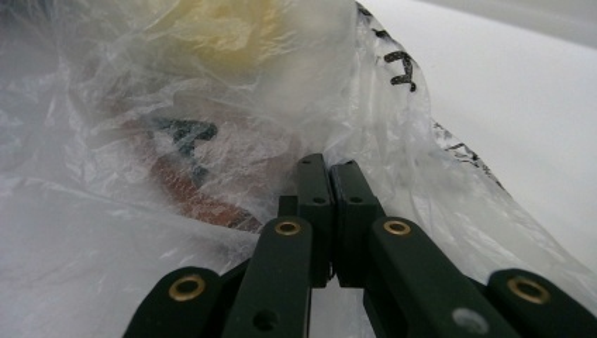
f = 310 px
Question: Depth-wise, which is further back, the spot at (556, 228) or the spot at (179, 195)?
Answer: the spot at (179, 195)

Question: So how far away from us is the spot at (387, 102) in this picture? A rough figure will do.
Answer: about 14 centimeters

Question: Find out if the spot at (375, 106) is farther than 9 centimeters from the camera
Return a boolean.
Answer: true

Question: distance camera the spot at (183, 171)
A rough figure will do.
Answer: about 16 centimeters

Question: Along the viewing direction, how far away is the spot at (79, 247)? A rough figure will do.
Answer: about 14 centimeters

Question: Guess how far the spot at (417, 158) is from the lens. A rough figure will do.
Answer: about 13 centimeters

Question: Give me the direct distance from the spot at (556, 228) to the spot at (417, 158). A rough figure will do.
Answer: about 6 centimeters

